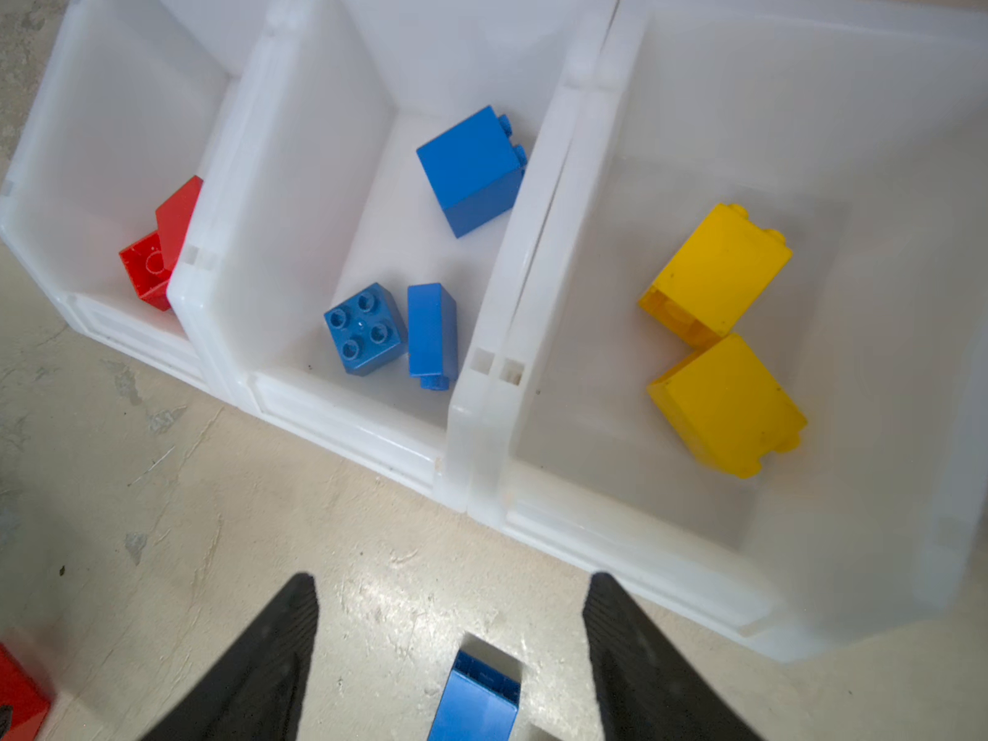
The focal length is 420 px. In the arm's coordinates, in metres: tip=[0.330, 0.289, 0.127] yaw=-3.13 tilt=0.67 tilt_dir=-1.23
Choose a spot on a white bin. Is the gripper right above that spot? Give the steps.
White bin: at (859, 119)
Spot straight below the gripper: (493, 530)
Offset right in the picture ~ 0.127 m
Offset up in the picture ~ 0.131 m
Picture right, in the arm's axes = (cos(yaw), sin(yaw)) = (cos(-3.13), sin(-3.13)) = (-1.000, -0.012)
Picture up, in the arm's axes = (-sin(yaw), cos(yaw)) = (0.012, -1.000)
Move = offset right * picture right + offset up * picture up = 0.127 * (-1.000, -0.012) + 0.131 * (0.012, -1.000) = (-0.125, -0.133) m
New position = tip + move = (0.330, 0.289) + (-0.125, -0.133) = (0.205, 0.156) m
Distance to move = sqrt((-0.125)**2 + (-0.133)**2) = 0.183 m
Lined up (within 0.02 m)? 0.183 >= 0.02, so no
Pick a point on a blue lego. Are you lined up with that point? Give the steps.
Blue lego: at (472, 163)
Spot straight below the gripper: (493, 530)
Offset right in the picture ~ -0.005 m
Offset up in the picture ~ 0.148 m
Picture right, in the arm's axes = (cos(yaw), sin(yaw)) = (cos(-3.13), sin(-3.13)) = (-1.000, -0.012)
Picture up, in the arm's axes = (-sin(yaw), cos(yaw)) = (0.012, -1.000)
Move = offset right * picture right + offset up * picture up = -0.005 * (-1.000, -0.012) + 0.148 * (0.012, -1.000) = (0.007, -0.148) m
New position = tip + move = (0.330, 0.289) + (0.007, -0.148) = (0.337, 0.141) m
Distance to move = sqrt(0.007**2 + (-0.148)**2) = 0.148 m
Lined up (within 0.02 m)? 0.148 >= 0.02, so no
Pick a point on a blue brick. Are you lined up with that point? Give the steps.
Blue brick: at (431, 304)
Spot straight below the gripper: (493, 530)
Offset right in the picture ~ -0.026 m
Offset up in the picture ~ 0.089 m
Picture right, in the arm's axes = (cos(yaw), sin(yaw)) = (cos(-3.13), sin(-3.13)) = (-1.000, -0.012)
Picture up, in the arm's axes = (-sin(yaw), cos(yaw)) = (0.012, -1.000)
Move = offset right * picture right + offset up * picture up = -0.026 * (-1.000, -0.012) + 0.089 * (0.012, -1.000) = (0.027, -0.089) m
New position = tip + move = (0.330, 0.289) + (0.027, -0.089) = (0.357, 0.200) m
Distance to move = sqrt(0.027**2 + (-0.089)**2) = 0.093 m
Lined up (within 0.02 m)? 0.093 >= 0.02, so no
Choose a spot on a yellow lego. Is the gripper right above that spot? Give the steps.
Yellow lego: at (719, 397)
Spot straight below the gripper: (493, 530)
Offset right in the picture ~ 0.086 m
Offset up in the picture ~ 0.048 m
Picture right, in the arm's axes = (cos(yaw), sin(yaw)) = (cos(-3.13), sin(-3.13)) = (-1.000, -0.012)
Picture up, in the arm's axes = (-sin(yaw), cos(yaw)) = (0.012, -1.000)
Move = offset right * picture right + offset up * picture up = 0.086 * (-1.000, -0.012) + 0.048 * (0.012, -1.000) = (-0.085, -0.049) m
New position = tip + move = (0.330, 0.289) + (-0.085, -0.049) = (0.245, 0.240) m
Distance to move = sqrt((-0.085)**2 + (-0.049)**2) = 0.098 m
Lined up (within 0.02 m)? 0.098 >= 0.02, so no
